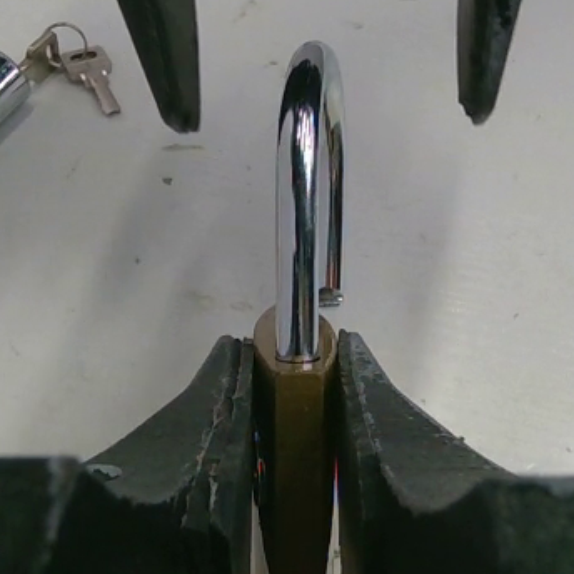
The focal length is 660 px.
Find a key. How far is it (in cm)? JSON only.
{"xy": [89, 69], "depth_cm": 26.6}
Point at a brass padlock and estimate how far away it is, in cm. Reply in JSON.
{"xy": [292, 336], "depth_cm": 11.6}
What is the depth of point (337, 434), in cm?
11.8
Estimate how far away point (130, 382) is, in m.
0.197
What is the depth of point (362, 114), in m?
0.255
